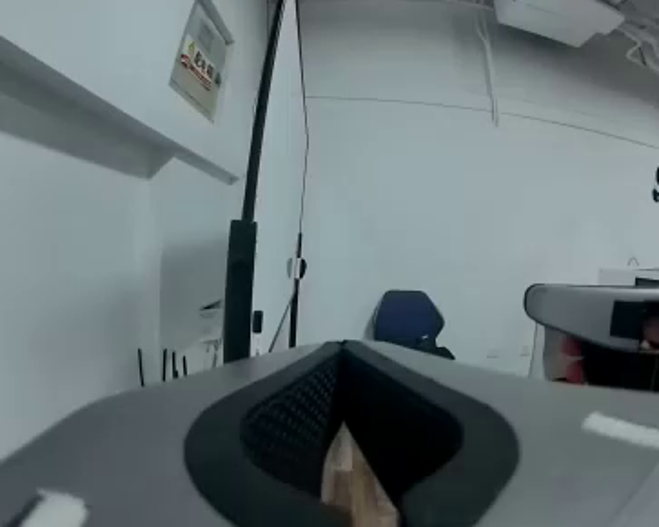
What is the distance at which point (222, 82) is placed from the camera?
126.3cm

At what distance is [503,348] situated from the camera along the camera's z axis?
1889 mm

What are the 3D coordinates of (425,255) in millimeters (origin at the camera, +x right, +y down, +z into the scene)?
(654, -45, 1807)

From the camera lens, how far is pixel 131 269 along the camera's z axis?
3.140ft

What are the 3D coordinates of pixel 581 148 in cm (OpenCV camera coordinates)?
(214.7, -89.2, 165.1)

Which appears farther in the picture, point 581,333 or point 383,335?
point 383,335

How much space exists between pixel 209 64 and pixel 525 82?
2.333m

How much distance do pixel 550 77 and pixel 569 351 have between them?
2762 millimetres

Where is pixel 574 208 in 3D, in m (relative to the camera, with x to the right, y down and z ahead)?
(1.995, -0.374, 1.725)

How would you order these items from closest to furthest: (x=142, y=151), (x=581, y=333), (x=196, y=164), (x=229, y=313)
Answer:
(x=581, y=333)
(x=229, y=313)
(x=142, y=151)
(x=196, y=164)

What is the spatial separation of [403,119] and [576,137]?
158.0 centimetres

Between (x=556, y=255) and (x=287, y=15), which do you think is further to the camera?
(x=556, y=255)

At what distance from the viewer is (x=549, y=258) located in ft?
5.864

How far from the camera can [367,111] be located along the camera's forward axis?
66.37 inches

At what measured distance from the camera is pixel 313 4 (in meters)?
1.553

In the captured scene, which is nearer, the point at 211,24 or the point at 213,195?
the point at 211,24

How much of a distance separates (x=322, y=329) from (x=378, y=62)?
6.417 feet

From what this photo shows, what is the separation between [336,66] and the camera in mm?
1641

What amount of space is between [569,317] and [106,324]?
1178 millimetres

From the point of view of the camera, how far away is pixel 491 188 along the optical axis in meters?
1.734

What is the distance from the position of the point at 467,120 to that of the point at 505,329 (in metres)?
1.605

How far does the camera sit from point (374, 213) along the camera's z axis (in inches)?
70.01

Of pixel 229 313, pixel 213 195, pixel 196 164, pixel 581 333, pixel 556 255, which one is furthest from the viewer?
pixel 556 255
